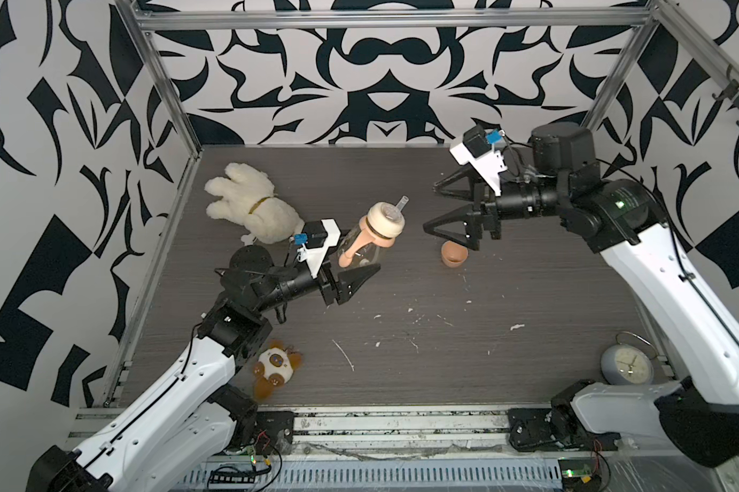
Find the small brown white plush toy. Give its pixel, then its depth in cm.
(275, 366), 80.5 cm
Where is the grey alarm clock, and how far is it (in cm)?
(619, 360), 80.6 cm
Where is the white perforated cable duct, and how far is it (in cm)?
(419, 474), 71.9 cm
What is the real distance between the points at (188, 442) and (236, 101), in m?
0.841
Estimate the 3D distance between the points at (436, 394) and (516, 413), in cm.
15.2
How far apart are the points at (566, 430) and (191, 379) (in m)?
0.594
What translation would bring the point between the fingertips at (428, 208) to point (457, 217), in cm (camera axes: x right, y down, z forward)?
2.7, 0.9, -7.5
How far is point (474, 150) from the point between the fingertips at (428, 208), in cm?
12.2
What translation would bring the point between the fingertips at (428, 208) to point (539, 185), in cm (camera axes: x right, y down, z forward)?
13.9, -3.4, -6.5
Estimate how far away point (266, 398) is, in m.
0.794
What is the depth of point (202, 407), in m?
0.631
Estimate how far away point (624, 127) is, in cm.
106.4
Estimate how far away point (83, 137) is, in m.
0.804
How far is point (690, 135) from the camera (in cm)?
85.3
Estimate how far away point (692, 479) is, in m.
0.713
